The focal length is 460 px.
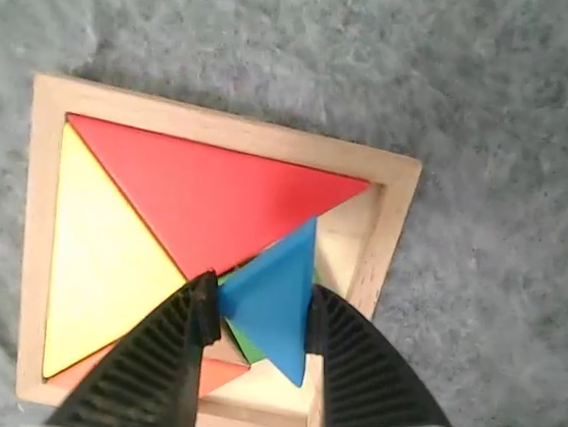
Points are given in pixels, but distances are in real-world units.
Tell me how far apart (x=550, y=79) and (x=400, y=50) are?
1.92 inches

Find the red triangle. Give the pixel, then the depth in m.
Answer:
(209, 194), 0.155 m

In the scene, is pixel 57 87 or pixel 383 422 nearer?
pixel 383 422

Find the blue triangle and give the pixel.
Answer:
(277, 292)

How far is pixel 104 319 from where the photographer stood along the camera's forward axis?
0.560 ft

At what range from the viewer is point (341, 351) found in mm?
100

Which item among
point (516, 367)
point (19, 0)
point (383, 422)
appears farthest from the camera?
point (516, 367)

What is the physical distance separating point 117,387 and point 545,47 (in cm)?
15.4

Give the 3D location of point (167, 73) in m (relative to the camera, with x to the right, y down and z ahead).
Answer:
(-0.038, -0.046, 0.150)

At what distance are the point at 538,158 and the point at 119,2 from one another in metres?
0.14

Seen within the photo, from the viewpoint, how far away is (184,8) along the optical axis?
0.14m

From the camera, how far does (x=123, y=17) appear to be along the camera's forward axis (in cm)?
14.5

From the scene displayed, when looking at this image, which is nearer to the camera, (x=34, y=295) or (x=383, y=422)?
(x=383, y=422)

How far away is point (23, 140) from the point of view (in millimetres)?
157

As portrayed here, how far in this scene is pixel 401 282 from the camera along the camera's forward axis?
0.17 meters

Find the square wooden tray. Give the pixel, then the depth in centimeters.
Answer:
(394, 208), 15.8 centimeters

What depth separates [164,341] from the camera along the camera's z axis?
0.10 metres

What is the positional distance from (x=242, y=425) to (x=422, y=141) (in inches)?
5.16

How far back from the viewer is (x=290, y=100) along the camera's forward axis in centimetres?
15.3

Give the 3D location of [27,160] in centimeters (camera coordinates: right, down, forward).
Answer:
(-8.9, -1.8, 15.9)
